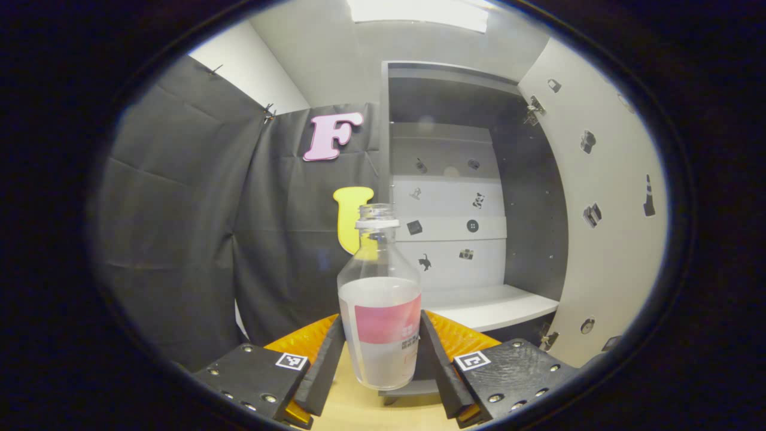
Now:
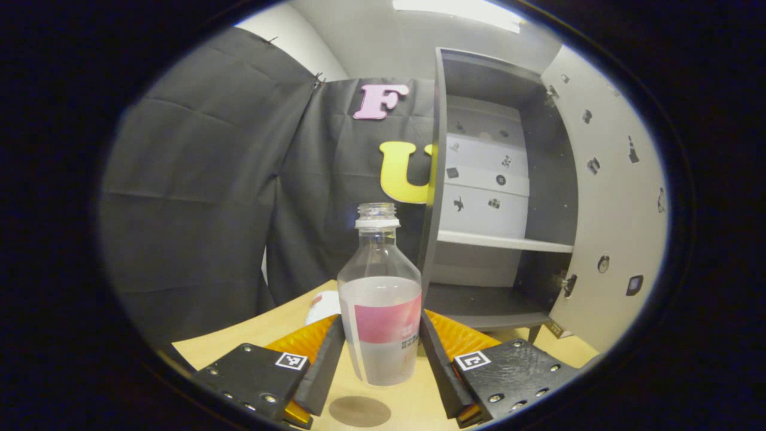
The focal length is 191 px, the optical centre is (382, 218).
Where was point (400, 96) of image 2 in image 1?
[353, 127]
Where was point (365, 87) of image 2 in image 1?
[315, 120]
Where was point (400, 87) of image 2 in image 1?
[353, 115]
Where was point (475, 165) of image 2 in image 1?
[441, 213]
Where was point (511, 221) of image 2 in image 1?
[487, 269]
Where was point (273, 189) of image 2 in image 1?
[230, 250]
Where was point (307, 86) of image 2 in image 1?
[256, 123]
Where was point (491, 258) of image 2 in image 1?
hidden
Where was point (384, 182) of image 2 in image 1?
[342, 238]
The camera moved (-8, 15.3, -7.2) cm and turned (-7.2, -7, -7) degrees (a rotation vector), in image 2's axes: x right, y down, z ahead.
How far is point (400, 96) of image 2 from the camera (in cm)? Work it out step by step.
Match in image 1: (353, 127)
Lens distortion: too large to triangulate
Depth ≈ 89.1 cm
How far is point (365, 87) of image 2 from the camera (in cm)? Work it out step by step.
Match in image 1: (315, 120)
Lens distortion: too large to triangulate
Depth ≈ 92.3 cm
